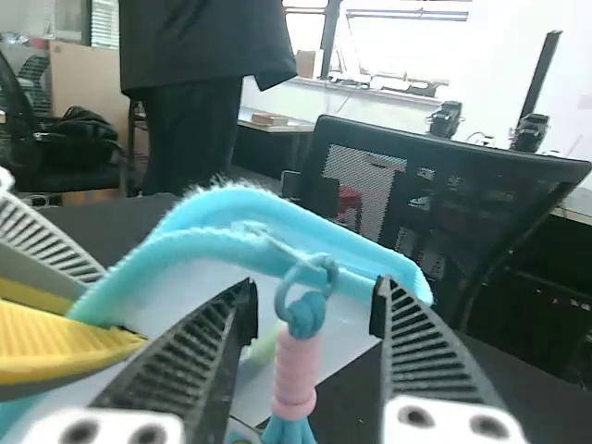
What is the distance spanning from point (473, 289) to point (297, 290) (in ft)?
1.99

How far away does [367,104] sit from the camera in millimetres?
2767

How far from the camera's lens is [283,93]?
3.02m

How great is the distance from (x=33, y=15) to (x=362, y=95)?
2091 millimetres

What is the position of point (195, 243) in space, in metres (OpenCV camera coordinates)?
(-0.030, 0.008, 0.133)

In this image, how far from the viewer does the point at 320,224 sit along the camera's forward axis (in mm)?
160

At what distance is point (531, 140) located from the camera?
1121 millimetres

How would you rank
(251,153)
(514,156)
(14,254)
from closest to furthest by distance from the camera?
(14,254) < (514,156) < (251,153)

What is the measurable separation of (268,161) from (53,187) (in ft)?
3.54

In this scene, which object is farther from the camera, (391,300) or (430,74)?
(430,74)

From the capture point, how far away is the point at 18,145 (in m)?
1.56

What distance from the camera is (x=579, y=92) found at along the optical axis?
191.5cm

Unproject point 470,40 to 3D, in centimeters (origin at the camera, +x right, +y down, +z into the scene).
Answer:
(100.0, -98.9, 234.9)

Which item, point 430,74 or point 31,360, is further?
point 430,74

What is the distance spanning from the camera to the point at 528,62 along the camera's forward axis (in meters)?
2.10

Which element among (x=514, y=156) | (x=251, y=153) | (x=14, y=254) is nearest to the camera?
(x=14, y=254)

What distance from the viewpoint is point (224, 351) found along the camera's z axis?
0.10 meters

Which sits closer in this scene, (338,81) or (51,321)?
(51,321)

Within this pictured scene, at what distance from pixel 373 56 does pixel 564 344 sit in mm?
2181

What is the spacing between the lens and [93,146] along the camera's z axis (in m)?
1.70

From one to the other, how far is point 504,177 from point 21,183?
1.69m

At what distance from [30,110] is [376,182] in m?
1.46

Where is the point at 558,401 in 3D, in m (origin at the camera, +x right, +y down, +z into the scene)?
(0.232, 0.161, 0.364)
